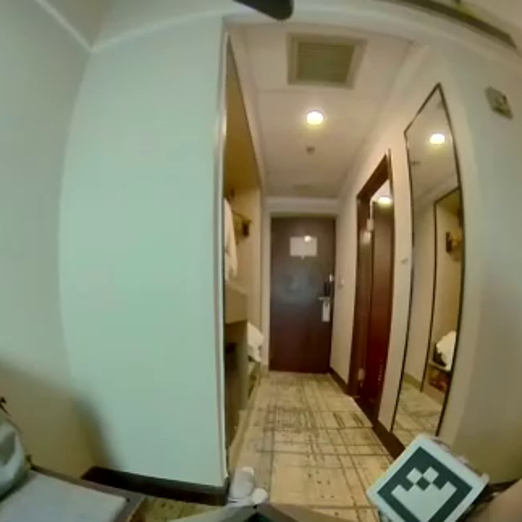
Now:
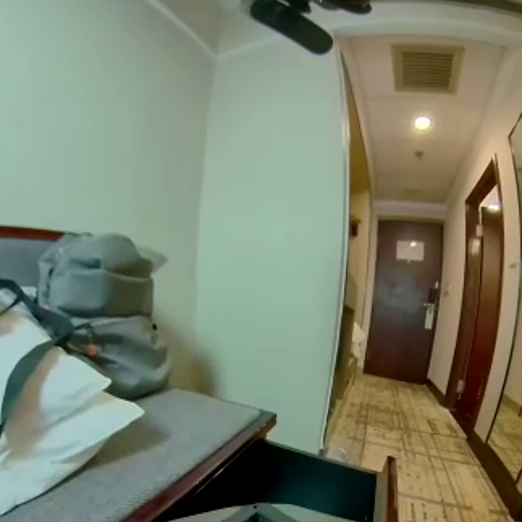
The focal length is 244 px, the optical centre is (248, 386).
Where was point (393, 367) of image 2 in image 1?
[296, 360]
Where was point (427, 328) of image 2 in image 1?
[325, 321]
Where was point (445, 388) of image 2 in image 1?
[347, 377]
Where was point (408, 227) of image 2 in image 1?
[300, 222]
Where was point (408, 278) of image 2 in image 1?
[303, 273]
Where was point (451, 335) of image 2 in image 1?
[348, 326]
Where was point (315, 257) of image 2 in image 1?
[186, 280]
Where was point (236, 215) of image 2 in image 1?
[97, 235]
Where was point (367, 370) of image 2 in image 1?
[272, 367]
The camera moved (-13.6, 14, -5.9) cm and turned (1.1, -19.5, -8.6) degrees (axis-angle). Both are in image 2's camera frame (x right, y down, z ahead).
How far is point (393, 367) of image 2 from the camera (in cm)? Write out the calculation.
In image 1: (296, 360)
Lens distortion: too large to triangulate
Depth ≈ 283.1 cm
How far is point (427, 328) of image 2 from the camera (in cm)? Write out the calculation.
In image 1: (325, 321)
Lens distortion: too large to triangulate
Depth ≈ 252.5 cm
